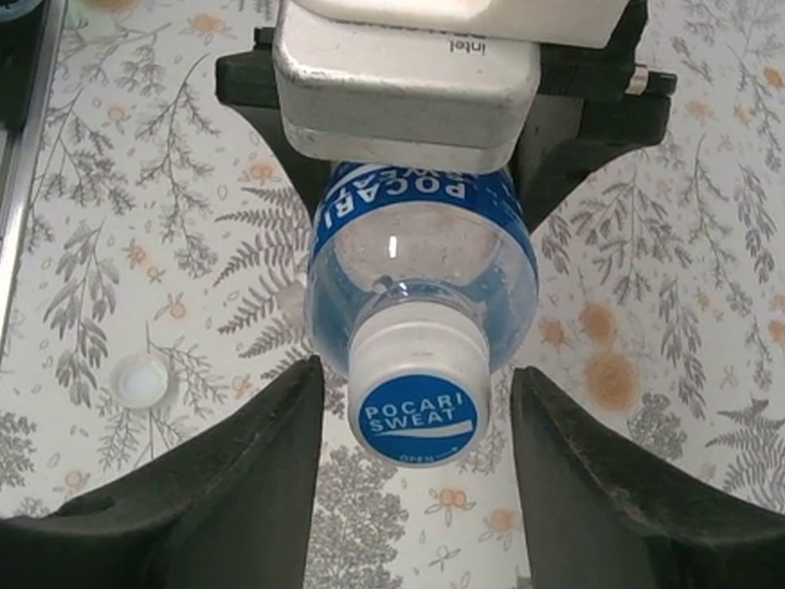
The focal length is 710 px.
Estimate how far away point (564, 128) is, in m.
0.185
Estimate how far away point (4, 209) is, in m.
0.411
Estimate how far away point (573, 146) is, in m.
0.189
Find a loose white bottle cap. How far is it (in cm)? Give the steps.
Position in the image: (139, 384)
Edges: (141, 353), (141, 409)
Apparent size = 409 - 353 = 56 px
Physical size: about 3.1 cm
Depth = focal length * physical size / apparent size = 710 * 3.1 / 56 = 39.3 cm
